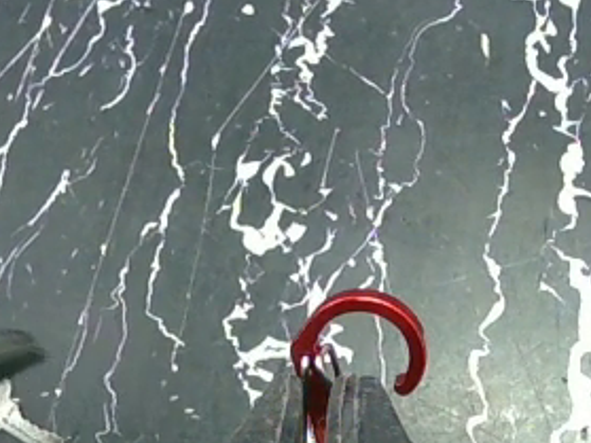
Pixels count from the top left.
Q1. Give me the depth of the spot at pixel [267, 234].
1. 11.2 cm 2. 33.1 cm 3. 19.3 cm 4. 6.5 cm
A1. 2.

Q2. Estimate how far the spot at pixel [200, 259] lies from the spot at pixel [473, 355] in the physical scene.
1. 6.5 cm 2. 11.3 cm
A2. 2.

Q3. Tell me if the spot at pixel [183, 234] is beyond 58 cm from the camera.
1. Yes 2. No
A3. 2.

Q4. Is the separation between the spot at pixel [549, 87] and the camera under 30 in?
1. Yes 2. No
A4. 1.

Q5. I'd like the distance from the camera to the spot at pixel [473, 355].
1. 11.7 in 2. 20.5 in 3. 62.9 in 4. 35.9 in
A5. 1.

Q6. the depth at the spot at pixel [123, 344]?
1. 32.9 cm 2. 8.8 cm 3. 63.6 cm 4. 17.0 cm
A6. 1.

